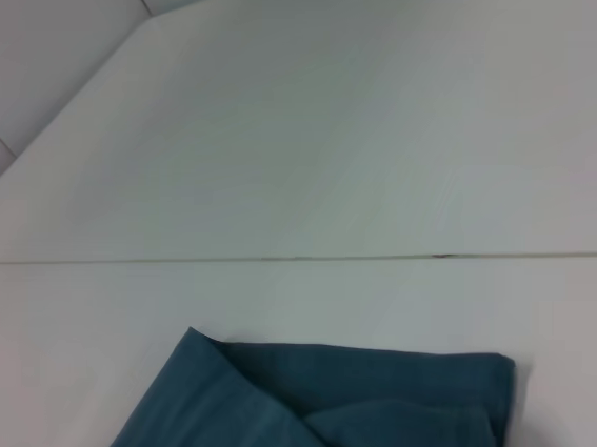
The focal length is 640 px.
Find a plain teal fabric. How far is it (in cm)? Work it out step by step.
Pixel: (207, 415)
Opposite edges: (142, 398), (511, 398)
Apparent size = 511 - 142 = 369 px
Physical size: about 21.5 cm
Distance = focal length * physical size / apparent size = 640 * 21.5 / 369 = 37.3 cm
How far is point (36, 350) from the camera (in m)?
0.558
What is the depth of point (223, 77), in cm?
80.9
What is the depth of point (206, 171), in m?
0.649
